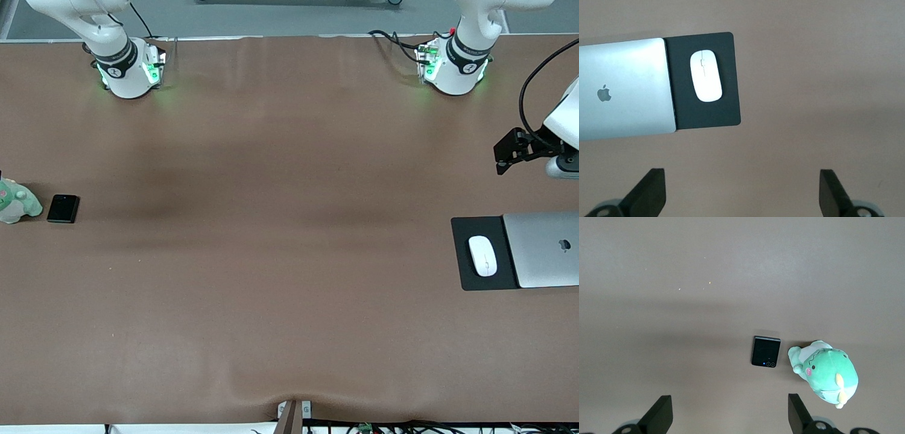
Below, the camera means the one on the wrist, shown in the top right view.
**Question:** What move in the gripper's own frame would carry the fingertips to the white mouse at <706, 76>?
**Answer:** Go 4.1 inches to the left, 1.7 inches up and 16.1 inches forward.

